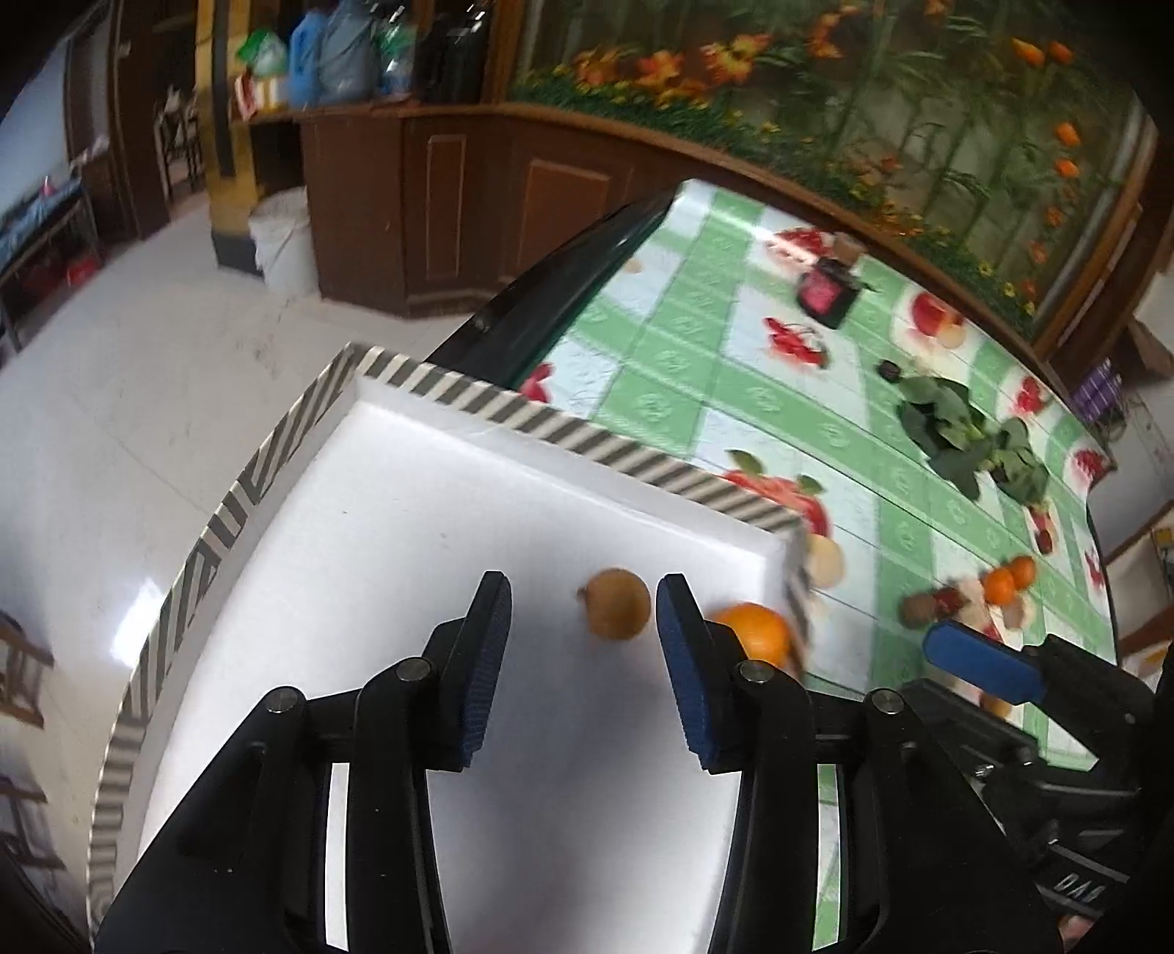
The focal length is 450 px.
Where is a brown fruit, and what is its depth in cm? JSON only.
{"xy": [617, 601], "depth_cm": 17.0}
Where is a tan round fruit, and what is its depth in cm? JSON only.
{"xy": [825, 558], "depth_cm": 22.6}
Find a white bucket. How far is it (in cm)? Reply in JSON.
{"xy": [279, 223], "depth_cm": 113.6}
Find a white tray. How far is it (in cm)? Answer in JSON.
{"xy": [585, 833], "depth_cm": 12.7}
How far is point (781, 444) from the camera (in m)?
0.269
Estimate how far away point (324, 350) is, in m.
1.259
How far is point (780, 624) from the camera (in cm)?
16.2
